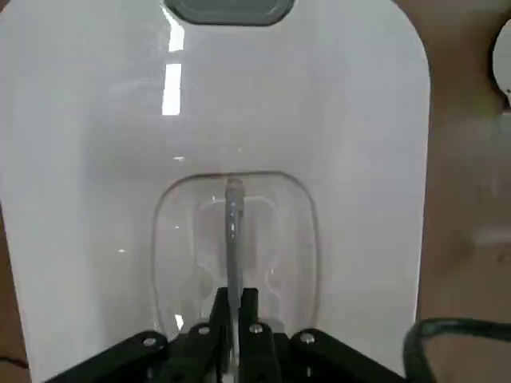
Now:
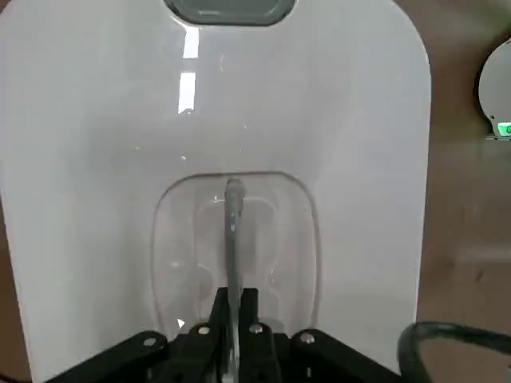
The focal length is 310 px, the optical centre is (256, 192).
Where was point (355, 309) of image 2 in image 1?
[371, 269]
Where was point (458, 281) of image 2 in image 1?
[478, 264]
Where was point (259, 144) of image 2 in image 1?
[265, 95]
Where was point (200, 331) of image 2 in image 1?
on the gripper
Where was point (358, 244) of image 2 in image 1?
[371, 199]
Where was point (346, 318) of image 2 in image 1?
[362, 278]
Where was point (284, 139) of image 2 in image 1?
[290, 89]
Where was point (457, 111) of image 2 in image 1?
[470, 87]
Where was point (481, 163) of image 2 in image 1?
[497, 141]
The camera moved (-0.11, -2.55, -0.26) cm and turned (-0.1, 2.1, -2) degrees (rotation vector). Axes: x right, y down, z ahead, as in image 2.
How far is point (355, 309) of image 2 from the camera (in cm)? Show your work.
Same point in image 1: (371, 269)
Lens distortion: small
With the camera's turn undone = (371, 269) rotated by (0.1, -2.1, 2) degrees = (356, 271)
Disparity in y = 271 - 309 = -38 px
Pixels from centre = 271 - 192 = 79 px
Depth = (focal length × move down - pixels from centre × move ahead) / disparity = (310 × (-2.55) - 79 × (-0.26)) / (-38) = (-790.5 - (-20.54)) / (-38) = -769.96 / (-38) = 20.3 cm
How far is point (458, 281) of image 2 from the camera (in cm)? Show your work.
Same point in image 1: (478, 264)
Lens distortion: small
With the camera's turn undone = (478, 264) rotated by (0.1, -2.1, 2) degrees = (459, 269)
Disparity in y = 269 - 281 = -12 px
Pixels from centre = 269 - 192 = 77 px
Depth = (focal length × move down - pixels from centre × move ahead) / disparity = (310 × (-2.55) - 77 × (-0.26)) / (-12) = (-790.5 - (-20.02)) / (-12) = -770.48 / (-12) = 64.2 cm
